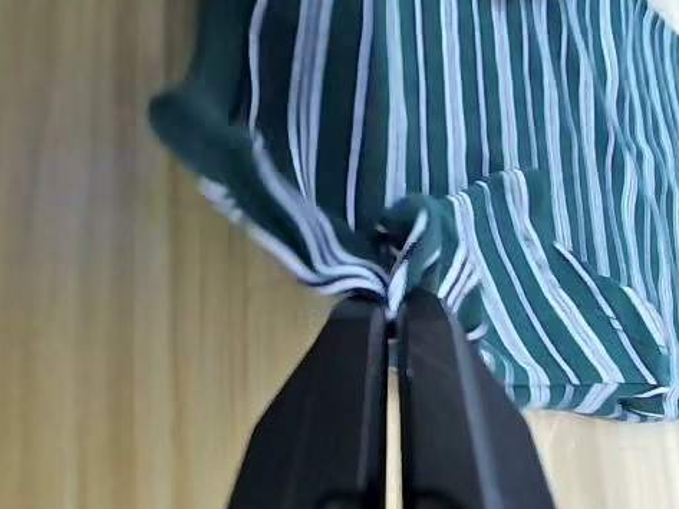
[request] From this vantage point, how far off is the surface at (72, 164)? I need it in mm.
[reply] 126 mm.
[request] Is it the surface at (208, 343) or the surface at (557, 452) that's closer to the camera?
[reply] The surface at (208, 343).
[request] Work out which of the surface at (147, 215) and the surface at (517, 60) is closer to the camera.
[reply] The surface at (147, 215).
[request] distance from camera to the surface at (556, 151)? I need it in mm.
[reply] 239 mm.
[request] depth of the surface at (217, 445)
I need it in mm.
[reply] 130 mm.
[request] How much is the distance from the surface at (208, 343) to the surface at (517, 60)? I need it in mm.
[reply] 212 mm.
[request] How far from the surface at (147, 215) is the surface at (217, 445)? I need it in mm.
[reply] 71 mm.
